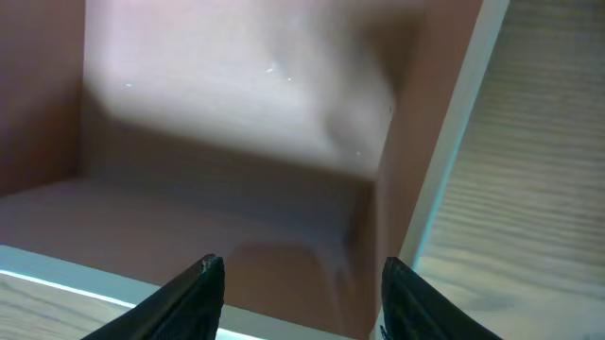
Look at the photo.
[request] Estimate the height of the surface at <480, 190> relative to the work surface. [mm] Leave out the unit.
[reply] 0
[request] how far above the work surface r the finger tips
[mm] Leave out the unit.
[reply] 96
